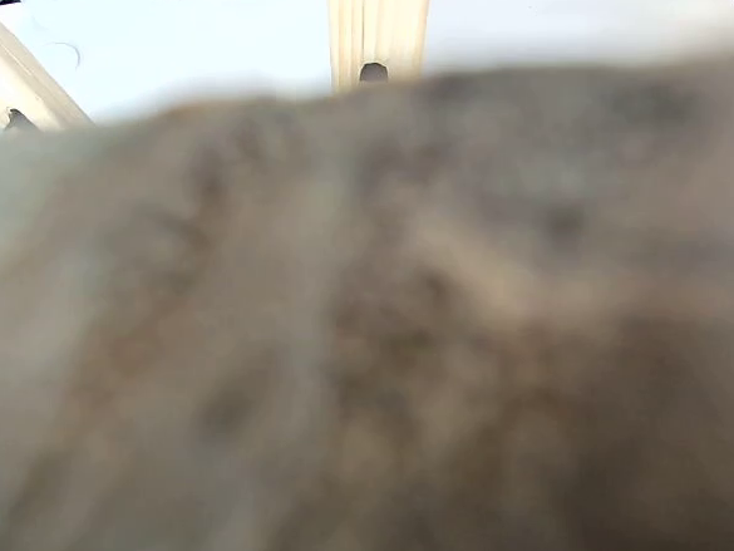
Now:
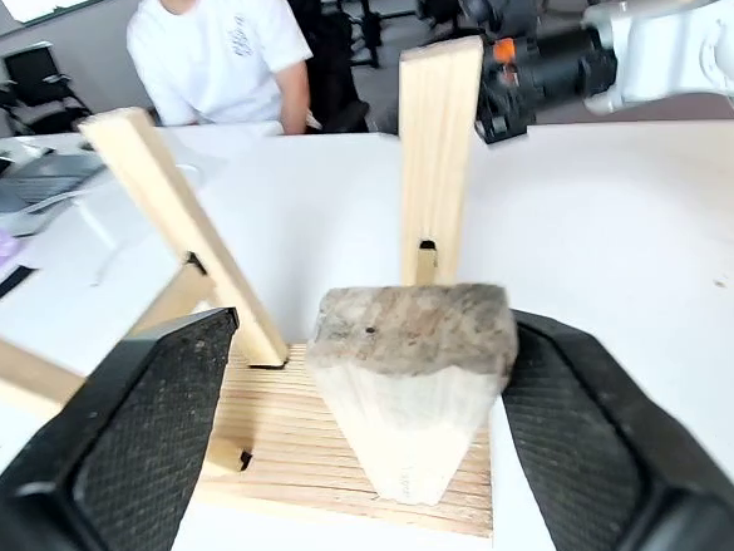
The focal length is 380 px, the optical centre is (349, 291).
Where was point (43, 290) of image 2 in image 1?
out of view
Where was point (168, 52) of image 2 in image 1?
out of view
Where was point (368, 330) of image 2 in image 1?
moved
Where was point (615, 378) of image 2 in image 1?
on the gripper
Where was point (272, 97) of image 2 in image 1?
out of view
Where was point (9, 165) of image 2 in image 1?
out of view
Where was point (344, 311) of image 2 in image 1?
moved
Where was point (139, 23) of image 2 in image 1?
out of view
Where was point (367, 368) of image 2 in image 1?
moved
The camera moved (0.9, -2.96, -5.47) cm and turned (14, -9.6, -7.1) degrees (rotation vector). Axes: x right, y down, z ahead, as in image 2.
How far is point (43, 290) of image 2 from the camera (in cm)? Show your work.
In image 1: out of view, so can't triangulate
Estimated depth ≈ 55.5 cm
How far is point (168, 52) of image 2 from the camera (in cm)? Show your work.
In image 1: out of view, so can't triangulate
Estimated depth ≈ 102.9 cm
